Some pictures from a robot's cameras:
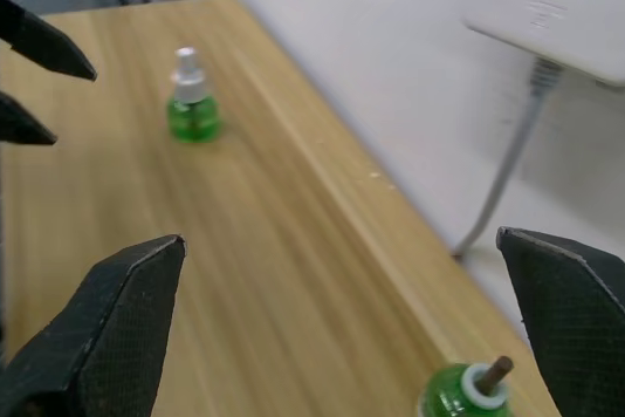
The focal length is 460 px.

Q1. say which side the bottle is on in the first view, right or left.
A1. left

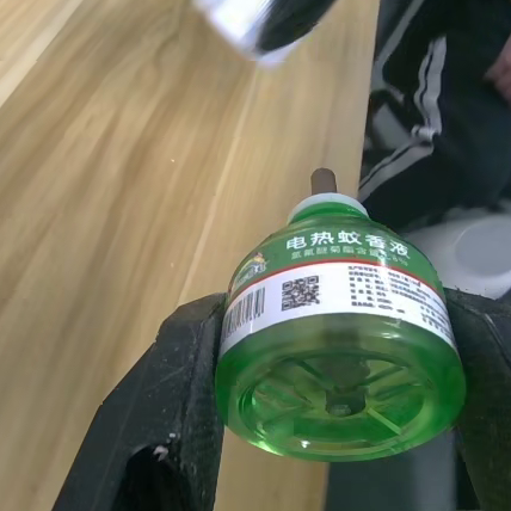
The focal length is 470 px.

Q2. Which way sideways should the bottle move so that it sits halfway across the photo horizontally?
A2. left

